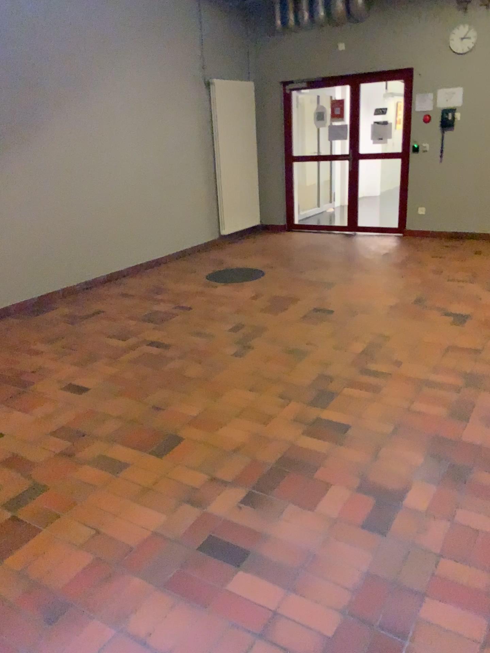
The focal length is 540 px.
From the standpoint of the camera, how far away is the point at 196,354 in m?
3.90

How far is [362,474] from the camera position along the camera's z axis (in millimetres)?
2463

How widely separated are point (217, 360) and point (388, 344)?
4.05ft

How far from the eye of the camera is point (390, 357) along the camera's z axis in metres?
3.68

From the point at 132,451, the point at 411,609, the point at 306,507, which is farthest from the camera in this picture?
the point at 132,451

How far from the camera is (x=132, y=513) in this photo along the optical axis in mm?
2289

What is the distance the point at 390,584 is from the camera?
6.11 ft

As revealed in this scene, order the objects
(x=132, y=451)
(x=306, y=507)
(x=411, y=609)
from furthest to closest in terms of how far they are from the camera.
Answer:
1. (x=132, y=451)
2. (x=306, y=507)
3. (x=411, y=609)

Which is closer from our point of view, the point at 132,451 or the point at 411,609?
the point at 411,609

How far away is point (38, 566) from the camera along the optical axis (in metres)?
2.02

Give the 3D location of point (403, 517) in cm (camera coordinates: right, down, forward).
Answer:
(64, 80, 218)

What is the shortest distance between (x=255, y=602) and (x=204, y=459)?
0.90 metres

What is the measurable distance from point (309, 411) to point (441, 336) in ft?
4.82

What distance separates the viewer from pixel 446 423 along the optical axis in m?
2.83

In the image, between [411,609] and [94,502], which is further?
[94,502]

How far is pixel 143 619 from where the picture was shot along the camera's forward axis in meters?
1.77

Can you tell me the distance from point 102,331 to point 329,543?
2927 millimetres

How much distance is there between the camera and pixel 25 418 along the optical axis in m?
3.12

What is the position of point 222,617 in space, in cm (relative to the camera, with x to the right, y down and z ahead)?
(-7, 97, 177)

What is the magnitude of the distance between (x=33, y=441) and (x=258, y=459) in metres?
1.21

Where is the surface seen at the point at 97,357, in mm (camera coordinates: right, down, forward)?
(-1074, 276, 3953)

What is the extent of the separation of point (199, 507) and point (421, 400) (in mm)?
1475

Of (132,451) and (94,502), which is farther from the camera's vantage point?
(132,451)
